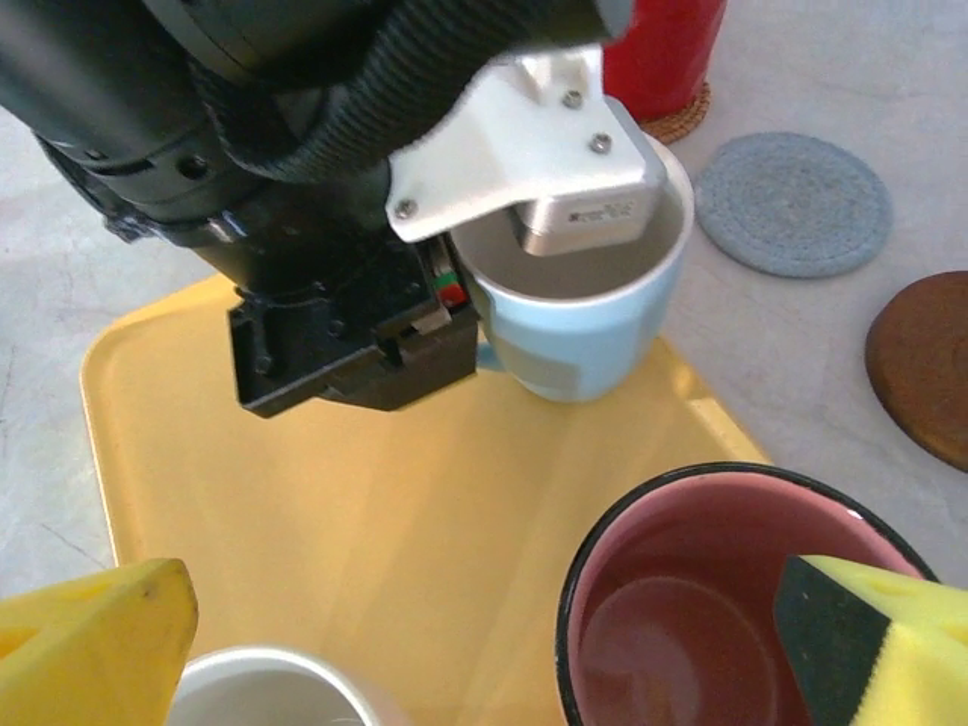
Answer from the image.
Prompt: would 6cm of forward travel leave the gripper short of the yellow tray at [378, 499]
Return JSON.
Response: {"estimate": true}

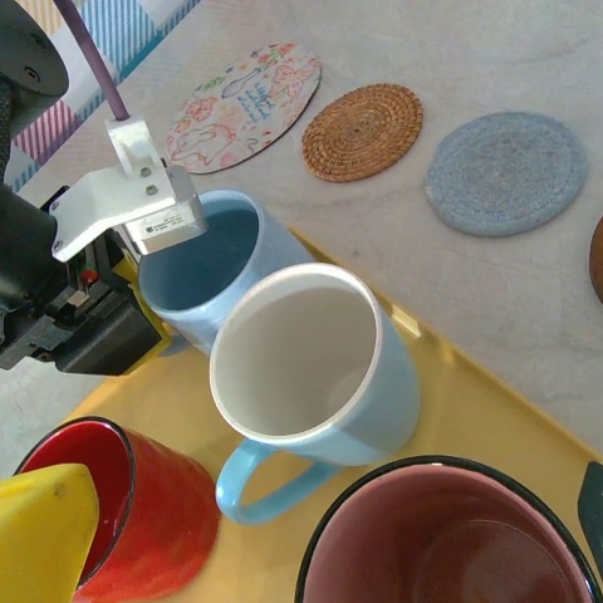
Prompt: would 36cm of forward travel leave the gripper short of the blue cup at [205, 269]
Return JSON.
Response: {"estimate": false}

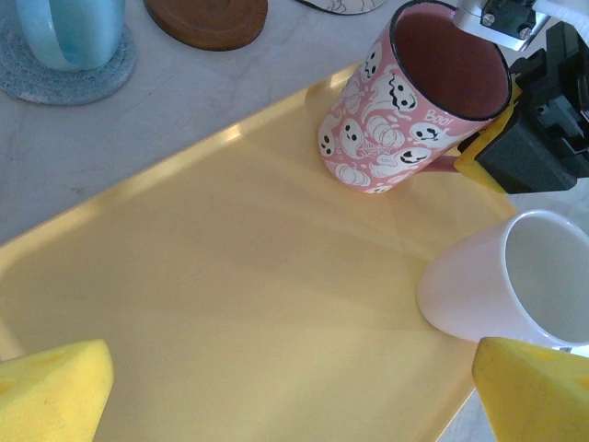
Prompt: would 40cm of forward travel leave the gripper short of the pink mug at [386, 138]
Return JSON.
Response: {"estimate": false}

